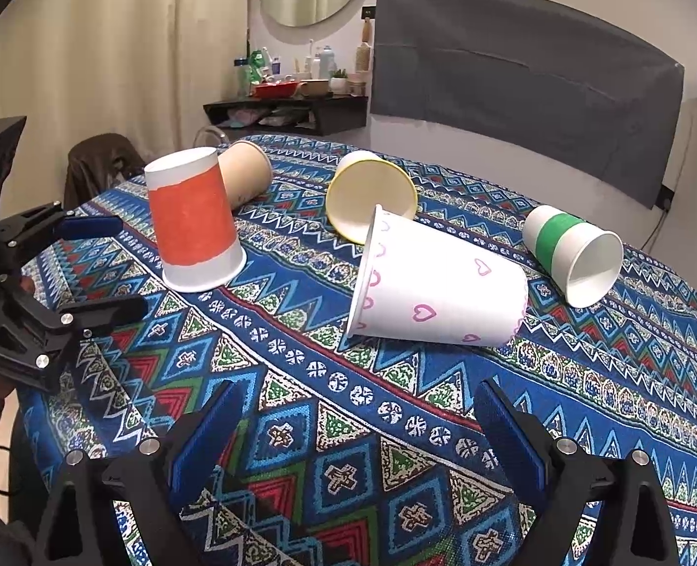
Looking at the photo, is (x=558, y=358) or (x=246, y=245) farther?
(x=246, y=245)

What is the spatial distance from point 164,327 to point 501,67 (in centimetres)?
113.7

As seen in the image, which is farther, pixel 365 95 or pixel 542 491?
pixel 365 95

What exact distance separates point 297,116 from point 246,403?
3.831ft

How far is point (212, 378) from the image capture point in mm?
148

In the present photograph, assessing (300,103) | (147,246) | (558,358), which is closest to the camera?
(558,358)

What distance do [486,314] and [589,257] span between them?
17.7cm

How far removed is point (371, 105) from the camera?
3.535ft

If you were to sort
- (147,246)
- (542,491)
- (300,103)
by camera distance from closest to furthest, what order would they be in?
(542,491) → (147,246) → (300,103)

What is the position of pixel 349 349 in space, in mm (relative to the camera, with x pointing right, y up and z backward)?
(1, -38, -172)

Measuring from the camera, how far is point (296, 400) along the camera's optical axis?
0.142 m

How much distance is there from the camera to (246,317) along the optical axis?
0.184 metres

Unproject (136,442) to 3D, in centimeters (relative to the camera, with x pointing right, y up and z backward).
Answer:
(-10.8, -7.9, -11.0)

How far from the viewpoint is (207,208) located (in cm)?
18.2

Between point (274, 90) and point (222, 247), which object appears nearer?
point (222, 247)

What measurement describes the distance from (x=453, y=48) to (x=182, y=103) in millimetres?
1079

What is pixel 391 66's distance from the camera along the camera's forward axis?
0.939m

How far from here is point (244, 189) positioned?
28.5 cm

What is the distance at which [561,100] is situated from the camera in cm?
67.9

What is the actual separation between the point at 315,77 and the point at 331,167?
0.959m

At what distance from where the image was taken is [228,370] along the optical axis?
154 millimetres

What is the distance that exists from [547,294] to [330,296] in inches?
7.26

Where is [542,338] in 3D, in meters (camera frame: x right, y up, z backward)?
(0.135, -0.037, -0.179)
